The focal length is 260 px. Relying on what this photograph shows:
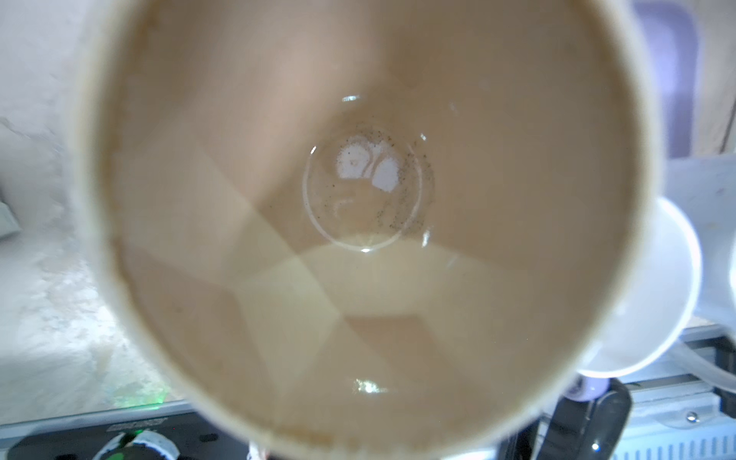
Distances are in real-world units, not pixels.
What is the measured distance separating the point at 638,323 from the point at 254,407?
0.193m

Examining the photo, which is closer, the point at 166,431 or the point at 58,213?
the point at 58,213

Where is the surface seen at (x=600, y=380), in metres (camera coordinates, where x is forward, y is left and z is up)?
(0.144, -0.138, -0.083)

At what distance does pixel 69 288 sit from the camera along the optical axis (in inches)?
7.74

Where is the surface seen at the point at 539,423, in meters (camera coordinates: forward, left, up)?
(0.200, -0.145, -0.146)

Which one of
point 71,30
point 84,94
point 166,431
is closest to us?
point 84,94

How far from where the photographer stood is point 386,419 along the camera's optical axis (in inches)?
1.93

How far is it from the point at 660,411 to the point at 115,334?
18.53 inches

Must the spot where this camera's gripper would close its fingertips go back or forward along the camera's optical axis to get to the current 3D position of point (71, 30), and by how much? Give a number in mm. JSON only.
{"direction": "forward", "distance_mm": 84}

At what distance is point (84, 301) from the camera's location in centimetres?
19.8

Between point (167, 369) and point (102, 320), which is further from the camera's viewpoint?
point (102, 320)

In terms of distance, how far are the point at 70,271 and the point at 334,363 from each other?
24.9 cm

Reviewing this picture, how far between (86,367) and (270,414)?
0.263m

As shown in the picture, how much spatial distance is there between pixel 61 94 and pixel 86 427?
9.55 inches

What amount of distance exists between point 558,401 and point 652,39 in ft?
0.860

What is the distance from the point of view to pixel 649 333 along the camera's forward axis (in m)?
0.133

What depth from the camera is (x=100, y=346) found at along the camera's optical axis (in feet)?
0.665

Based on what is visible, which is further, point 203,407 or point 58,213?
point 58,213

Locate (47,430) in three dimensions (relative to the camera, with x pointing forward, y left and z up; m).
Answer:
(0.206, 0.245, -0.157)

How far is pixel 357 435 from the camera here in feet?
0.153

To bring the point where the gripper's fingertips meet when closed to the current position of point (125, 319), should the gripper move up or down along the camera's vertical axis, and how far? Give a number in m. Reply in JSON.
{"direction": "up", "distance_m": 0.036}

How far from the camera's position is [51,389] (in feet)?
0.670

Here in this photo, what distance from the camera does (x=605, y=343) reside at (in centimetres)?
13.8

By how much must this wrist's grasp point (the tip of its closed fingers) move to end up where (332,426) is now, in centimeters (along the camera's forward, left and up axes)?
(-4.6, 0.3, 1.6)

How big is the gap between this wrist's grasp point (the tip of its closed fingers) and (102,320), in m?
0.223

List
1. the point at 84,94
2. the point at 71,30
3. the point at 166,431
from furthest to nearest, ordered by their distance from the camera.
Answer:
the point at 166,431 → the point at 71,30 → the point at 84,94

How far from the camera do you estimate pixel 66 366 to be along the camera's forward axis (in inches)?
7.99
